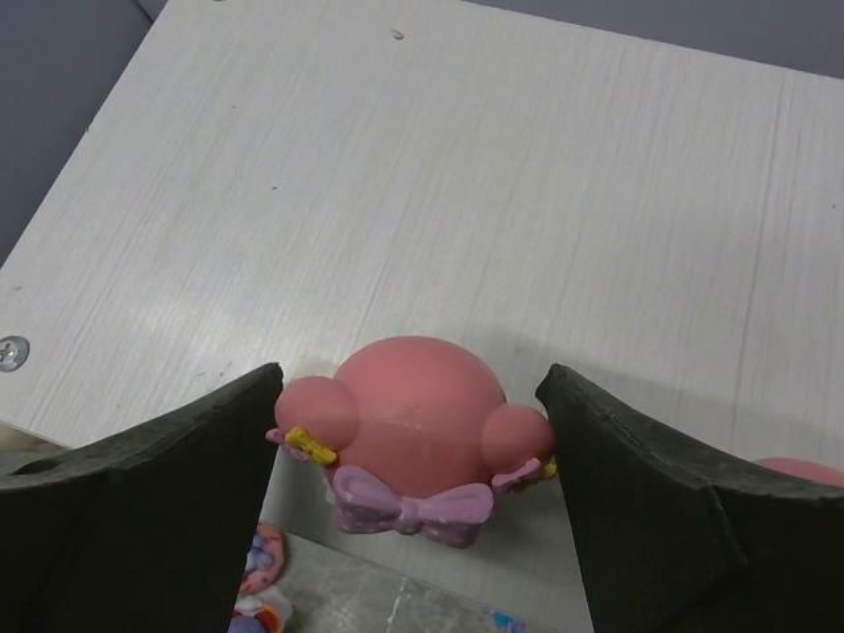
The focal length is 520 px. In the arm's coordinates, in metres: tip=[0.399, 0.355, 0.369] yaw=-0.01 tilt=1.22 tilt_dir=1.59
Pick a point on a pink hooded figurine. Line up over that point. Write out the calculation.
Pink hooded figurine: pixel (414, 431)
Going straight down, the gripper lands at: (413, 378)
Error right in the picture ~ 0.006 m
Error up in the picture ~ -0.020 m
Picture right, in the arm's axes = (cos(yaw), sin(yaw)) = (cos(-0.01), sin(-0.01)) = (1.000, -0.010)
Picture up, in the arm's axes = (-sin(yaw), cos(yaw)) = (0.010, 1.000)
Move = error right * picture right + error up * picture up = 0.006 * (1.000, -0.010) + (-0.020) * (0.010, 1.000) = (0.006, -0.020) m
New position = tip + move = (0.399, 0.355) + (0.006, -0.020) = (0.405, 0.335) m
Length of the move = sqrt(0.006**2 + (-0.020)**2) = 0.021 m
Lined up before moving (within 0.02 m)? 0.021 >= 0.02, so no
